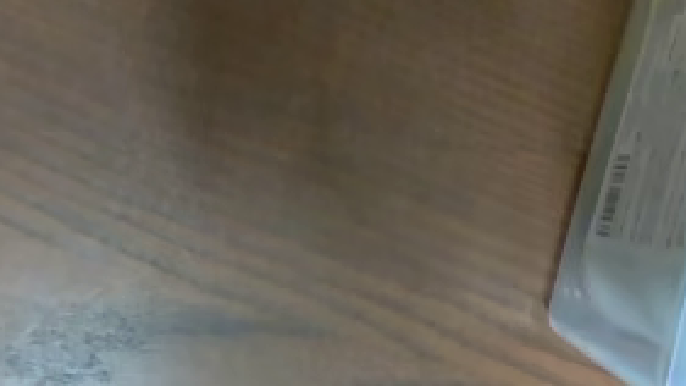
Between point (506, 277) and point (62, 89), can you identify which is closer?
point (62, 89)

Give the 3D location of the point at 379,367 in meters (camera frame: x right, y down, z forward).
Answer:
(0.012, 0.061, 0.274)

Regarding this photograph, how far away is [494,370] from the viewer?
0.926ft

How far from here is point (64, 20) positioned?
0.250m

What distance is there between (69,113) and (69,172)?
0.061 feet

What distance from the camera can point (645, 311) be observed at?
0.700ft

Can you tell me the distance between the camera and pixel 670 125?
0.228m

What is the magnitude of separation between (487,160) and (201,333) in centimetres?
11.4

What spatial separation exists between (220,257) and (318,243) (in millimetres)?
33

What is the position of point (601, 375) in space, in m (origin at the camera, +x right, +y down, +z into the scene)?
(0.094, 0.067, 0.291)

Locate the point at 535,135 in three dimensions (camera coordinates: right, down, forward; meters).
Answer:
(0.066, -0.019, 0.281)

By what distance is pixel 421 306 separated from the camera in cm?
27.6

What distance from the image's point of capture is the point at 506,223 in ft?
0.921

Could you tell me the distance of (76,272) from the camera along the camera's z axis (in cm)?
25.4

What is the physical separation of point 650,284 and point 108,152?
16.6 centimetres

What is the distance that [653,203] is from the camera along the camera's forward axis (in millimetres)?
224

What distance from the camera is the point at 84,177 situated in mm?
253

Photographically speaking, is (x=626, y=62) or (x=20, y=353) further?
(x=626, y=62)

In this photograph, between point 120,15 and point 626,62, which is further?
point 626,62

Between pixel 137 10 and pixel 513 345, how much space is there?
0.171 metres

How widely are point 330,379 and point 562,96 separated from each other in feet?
0.414
